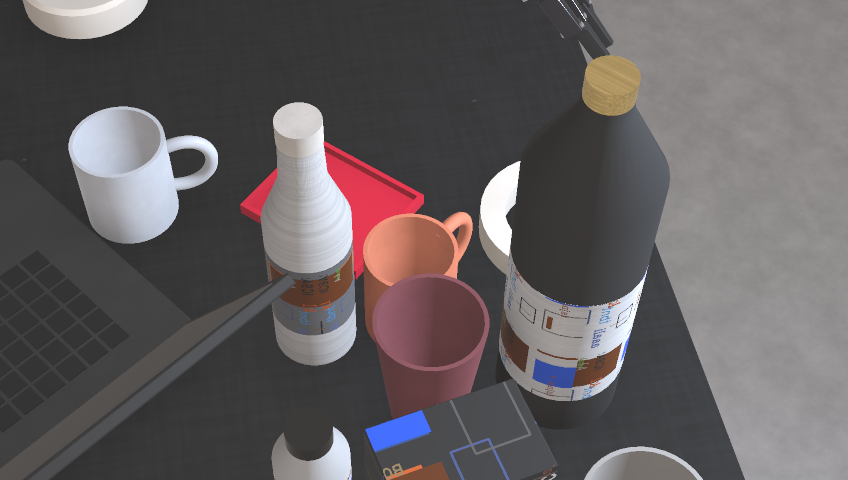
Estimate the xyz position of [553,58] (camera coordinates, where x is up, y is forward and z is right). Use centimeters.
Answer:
(16.0, 114.5, 11.4)

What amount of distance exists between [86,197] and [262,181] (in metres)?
0.144

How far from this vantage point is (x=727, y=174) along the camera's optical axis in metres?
2.303

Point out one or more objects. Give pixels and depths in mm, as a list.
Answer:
- bottle (309, 243): 835 mm

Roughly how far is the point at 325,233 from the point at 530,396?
0.615ft

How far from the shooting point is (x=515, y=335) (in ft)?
2.821

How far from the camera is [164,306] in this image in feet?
3.160

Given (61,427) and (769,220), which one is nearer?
(61,427)

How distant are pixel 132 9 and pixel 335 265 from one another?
41.4 centimetres

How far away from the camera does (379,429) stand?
0.748 meters

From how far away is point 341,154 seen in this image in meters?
1.059

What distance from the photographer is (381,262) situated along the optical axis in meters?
0.956

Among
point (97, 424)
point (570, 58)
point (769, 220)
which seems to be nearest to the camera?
point (97, 424)

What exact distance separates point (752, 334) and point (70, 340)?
1.400 m

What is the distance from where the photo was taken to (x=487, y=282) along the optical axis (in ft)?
3.270

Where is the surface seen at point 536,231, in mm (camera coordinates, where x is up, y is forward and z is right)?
(5, 763, 66)

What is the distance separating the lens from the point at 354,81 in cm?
112.3
